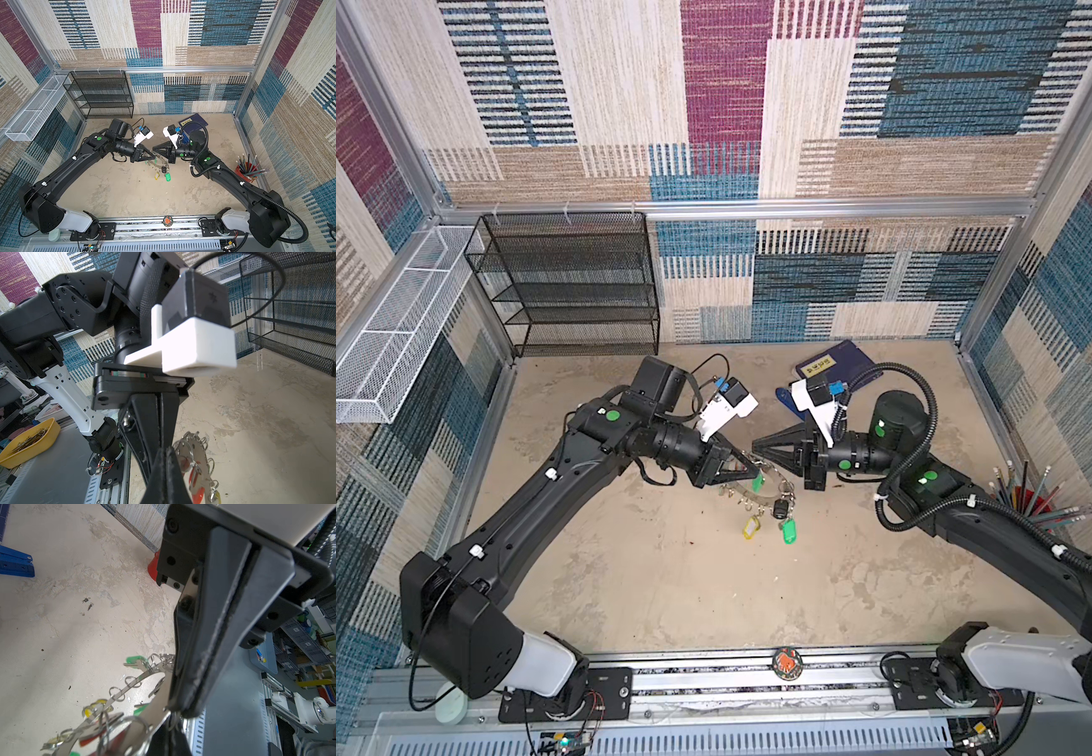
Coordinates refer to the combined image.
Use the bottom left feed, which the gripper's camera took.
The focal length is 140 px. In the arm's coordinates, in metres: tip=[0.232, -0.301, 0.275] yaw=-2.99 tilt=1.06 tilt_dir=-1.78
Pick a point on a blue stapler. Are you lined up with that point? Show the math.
Blue stapler: pixel (3, 562)
Going straight down, the gripper lands at: (95, 710)
Gap right in the image ~ -0.217 m
Gap up in the image ~ 0.235 m
Image right, in the arm's axes = (cos(yaw), sin(yaw)) = (cos(-2.99), sin(-2.99)) = (-0.989, -0.151)
Image up, in the arm's axes = (-sin(yaw), cos(yaw)) = (0.151, -0.989)
Move = gap right * image right + gap up * image up = -0.217 * (-0.989, -0.151) + 0.235 * (0.151, -0.989) = (0.250, -0.200) m
Goal = tip + move = (0.232, -0.301) + (0.250, -0.200) = (0.482, -0.501) m
Distance to move = sqrt(0.250**2 + (-0.200)**2) = 0.320 m
Lined up (within 0.02 m)? 0.320 >= 0.02, so no
